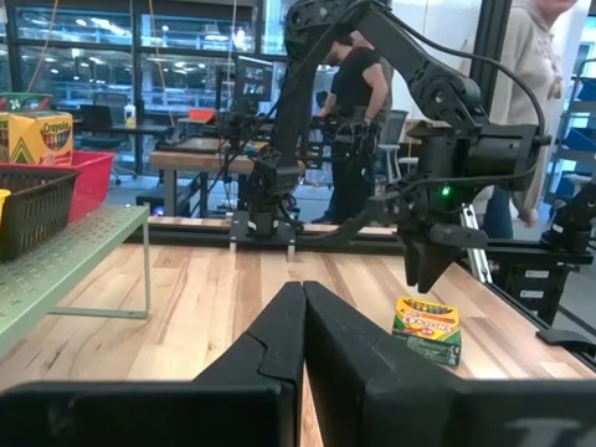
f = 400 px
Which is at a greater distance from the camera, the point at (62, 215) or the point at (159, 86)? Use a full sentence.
Of the point at (62, 215) and the point at (159, 86), the camera is farther from the point at (159, 86).
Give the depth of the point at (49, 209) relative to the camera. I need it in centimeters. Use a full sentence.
The z-distance from the camera to the point at (49, 209) is 31.2 cm.
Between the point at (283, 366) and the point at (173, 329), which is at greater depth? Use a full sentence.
Seen from the camera, of the point at (283, 366) and the point at (173, 329) the further one is the point at (173, 329).
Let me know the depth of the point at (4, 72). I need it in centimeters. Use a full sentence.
From the viewpoint of this photo, the point at (4, 72) is 338.4 cm away.
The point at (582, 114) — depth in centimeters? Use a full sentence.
From the viewpoint of this photo, the point at (582, 114) is 382.2 cm away.
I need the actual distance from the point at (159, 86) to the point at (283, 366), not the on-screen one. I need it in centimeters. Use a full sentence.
A straight line from the point at (159, 86) to the point at (283, 366) would be 392.1 cm long.
